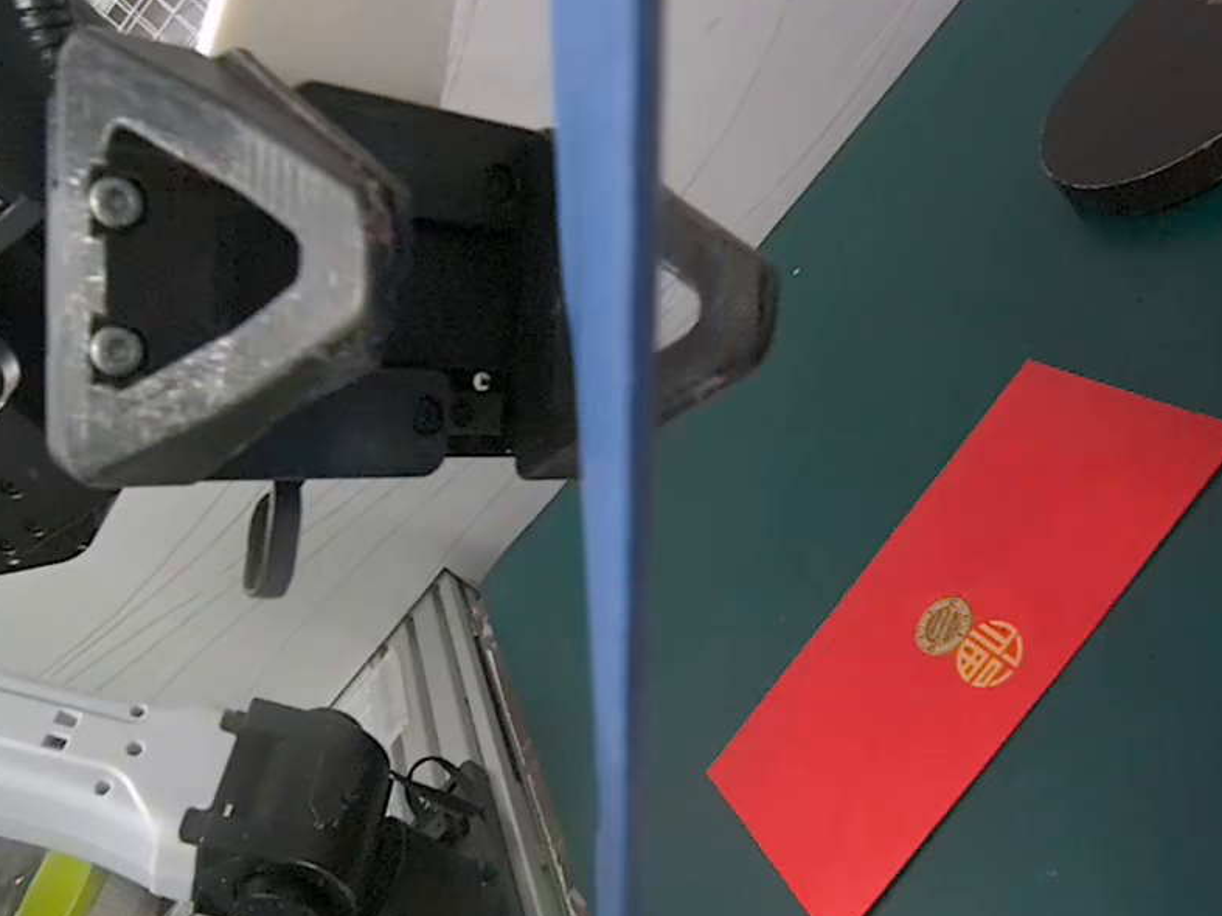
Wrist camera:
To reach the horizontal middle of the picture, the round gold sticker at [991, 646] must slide left.
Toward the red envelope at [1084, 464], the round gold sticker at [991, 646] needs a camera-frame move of 1.5 in right, 2.3 in up and 0.5 in forward.
